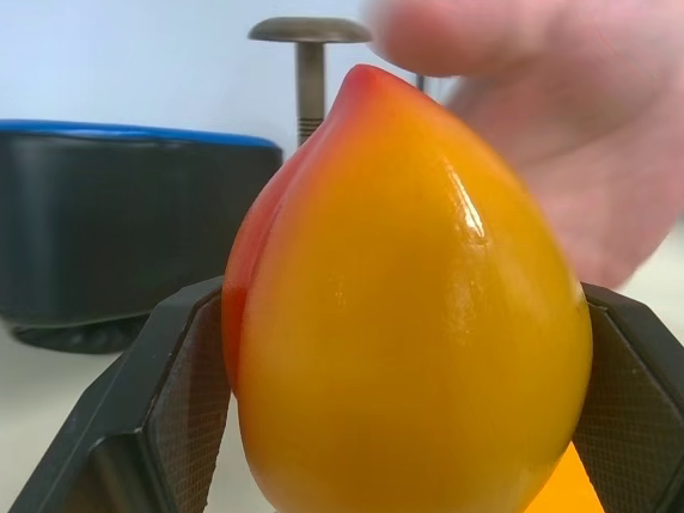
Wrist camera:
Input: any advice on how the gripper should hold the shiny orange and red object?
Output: grip it gently but firmly around its sides, since the surface is smooth and rounded and could slip.
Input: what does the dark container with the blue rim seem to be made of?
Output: it looks like it's made of smooth plastic, though it's blurry.
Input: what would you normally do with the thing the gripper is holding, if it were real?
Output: it looks like a peach or similar fruit, so you'd normally eat it.
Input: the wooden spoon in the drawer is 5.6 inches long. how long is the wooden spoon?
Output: 5.6 inches
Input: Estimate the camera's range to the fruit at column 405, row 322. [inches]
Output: That's 2.5 inches.
